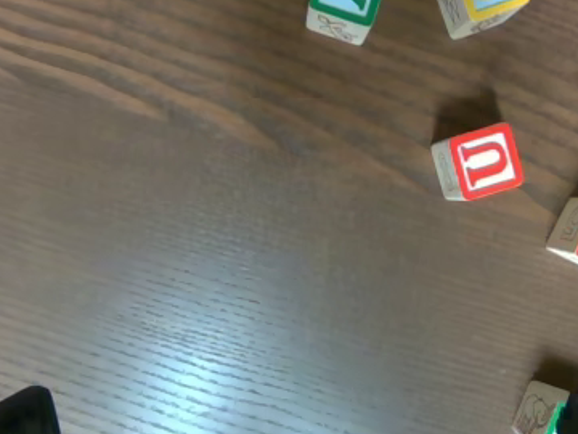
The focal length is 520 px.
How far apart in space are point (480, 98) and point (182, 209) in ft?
0.538

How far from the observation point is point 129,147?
269 millimetres

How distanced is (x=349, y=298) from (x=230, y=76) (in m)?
0.129

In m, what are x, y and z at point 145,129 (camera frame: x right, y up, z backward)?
(-0.073, 0.044, -0.268)

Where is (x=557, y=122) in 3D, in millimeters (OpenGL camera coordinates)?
(140, 49, -269)

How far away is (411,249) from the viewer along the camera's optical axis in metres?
0.272

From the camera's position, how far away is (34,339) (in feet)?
0.896

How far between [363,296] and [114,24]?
0.187m

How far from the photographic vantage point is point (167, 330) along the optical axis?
0.897 ft

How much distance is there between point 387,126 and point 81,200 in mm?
161

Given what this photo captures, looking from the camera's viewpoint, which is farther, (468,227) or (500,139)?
(468,227)

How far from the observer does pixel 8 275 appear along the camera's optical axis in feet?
0.891

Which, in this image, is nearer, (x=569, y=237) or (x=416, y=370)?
(x=569, y=237)

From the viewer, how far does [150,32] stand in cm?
26.6

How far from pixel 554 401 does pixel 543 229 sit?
8.8 centimetres

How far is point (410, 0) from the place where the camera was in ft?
0.872

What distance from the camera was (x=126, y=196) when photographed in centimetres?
27.0

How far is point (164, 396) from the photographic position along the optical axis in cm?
27.5

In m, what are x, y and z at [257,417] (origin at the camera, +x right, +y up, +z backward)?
(-0.017, -0.107, -0.276)

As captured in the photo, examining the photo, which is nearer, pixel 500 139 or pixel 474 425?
pixel 500 139
